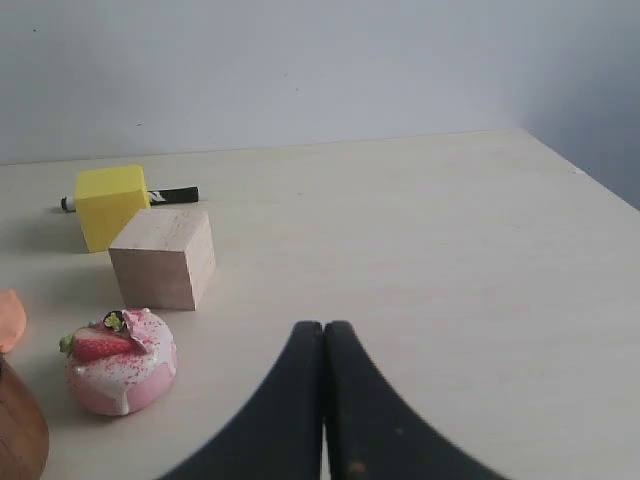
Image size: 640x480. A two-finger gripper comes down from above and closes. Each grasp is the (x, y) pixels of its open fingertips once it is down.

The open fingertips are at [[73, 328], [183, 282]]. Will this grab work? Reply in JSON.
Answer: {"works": false, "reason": "misses"}

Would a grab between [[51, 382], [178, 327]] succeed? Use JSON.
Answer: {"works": true}

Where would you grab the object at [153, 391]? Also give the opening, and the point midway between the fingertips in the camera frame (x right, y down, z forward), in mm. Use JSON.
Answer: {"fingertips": [[73, 413], [170, 316]], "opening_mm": 89, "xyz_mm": [-125, 91, 323]}

